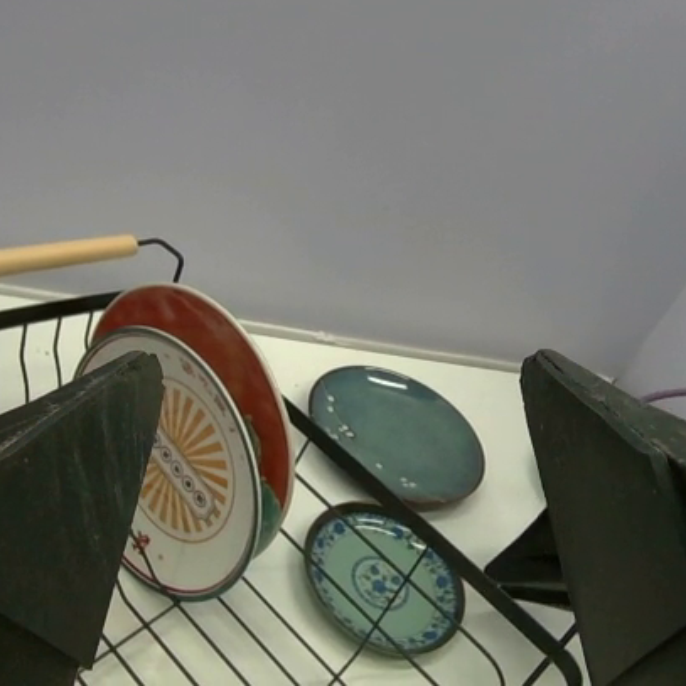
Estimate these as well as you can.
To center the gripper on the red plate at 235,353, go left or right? Left
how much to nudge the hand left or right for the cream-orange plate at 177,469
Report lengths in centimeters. 12.9 cm left
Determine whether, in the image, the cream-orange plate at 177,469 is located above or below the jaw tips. Below
